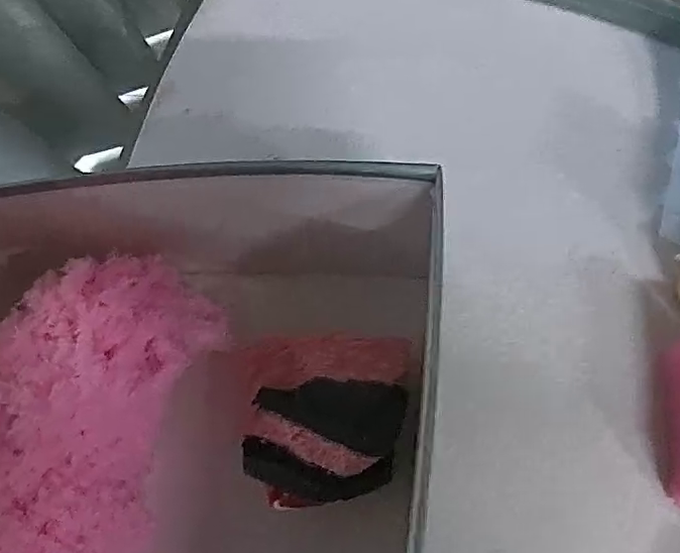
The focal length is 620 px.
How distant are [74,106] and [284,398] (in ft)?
2.513

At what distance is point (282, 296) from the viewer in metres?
0.273

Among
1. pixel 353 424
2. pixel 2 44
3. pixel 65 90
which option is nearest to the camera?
pixel 353 424

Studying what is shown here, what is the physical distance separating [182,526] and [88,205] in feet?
0.457

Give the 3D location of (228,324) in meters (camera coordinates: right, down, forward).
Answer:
(-0.048, 0.020, 0.267)

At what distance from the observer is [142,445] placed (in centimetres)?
23.0

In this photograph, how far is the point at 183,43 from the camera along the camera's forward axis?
0.341 metres

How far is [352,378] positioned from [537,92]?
18.4cm

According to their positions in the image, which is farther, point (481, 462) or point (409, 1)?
point (409, 1)

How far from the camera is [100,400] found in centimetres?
20.9

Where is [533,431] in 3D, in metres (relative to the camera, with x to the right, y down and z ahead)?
(0.082, 0.061, 0.246)

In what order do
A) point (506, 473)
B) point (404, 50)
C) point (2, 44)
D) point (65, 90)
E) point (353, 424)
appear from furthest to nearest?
point (65, 90) → point (2, 44) → point (404, 50) → point (506, 473) → point (353, 424)

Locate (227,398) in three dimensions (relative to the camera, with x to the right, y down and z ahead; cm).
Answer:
(-4.8, 5.2, 25.9)

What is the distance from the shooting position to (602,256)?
26.9 cm

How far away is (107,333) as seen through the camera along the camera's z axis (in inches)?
8.43

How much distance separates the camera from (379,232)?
0.227 meters

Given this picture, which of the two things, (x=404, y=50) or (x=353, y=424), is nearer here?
(x=353, y=424)

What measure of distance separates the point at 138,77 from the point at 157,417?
876 millimetres

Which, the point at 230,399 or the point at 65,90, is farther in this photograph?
the point at 65,90

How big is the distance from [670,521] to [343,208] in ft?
0.612

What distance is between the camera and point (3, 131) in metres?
0.711

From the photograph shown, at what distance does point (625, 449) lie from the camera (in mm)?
239

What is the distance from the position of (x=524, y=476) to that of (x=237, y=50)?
263mm
